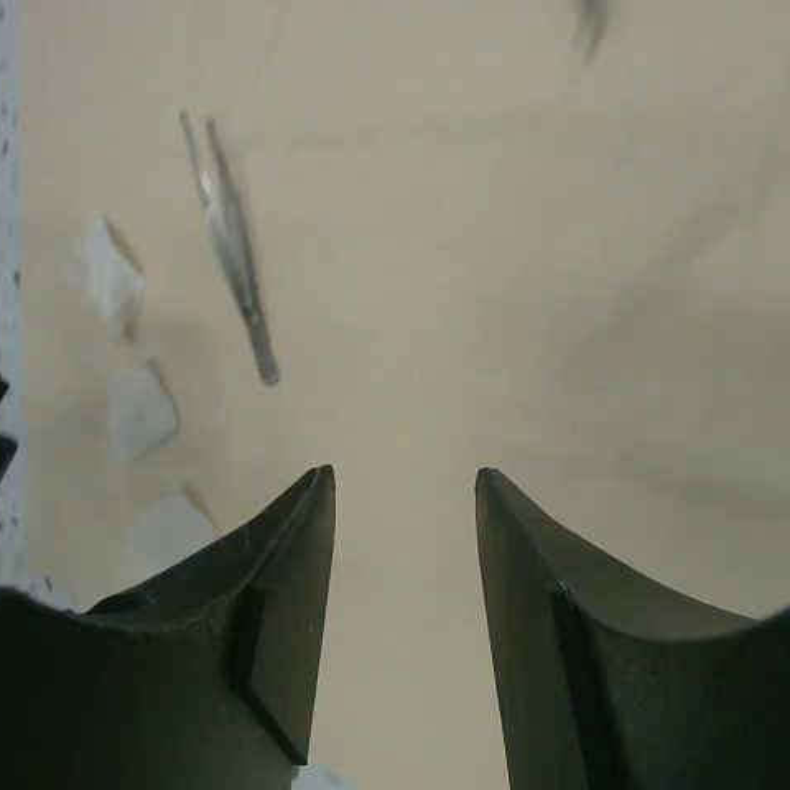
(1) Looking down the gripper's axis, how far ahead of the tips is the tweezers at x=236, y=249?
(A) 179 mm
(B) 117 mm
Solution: A
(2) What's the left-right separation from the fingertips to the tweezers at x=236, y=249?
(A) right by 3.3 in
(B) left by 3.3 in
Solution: B
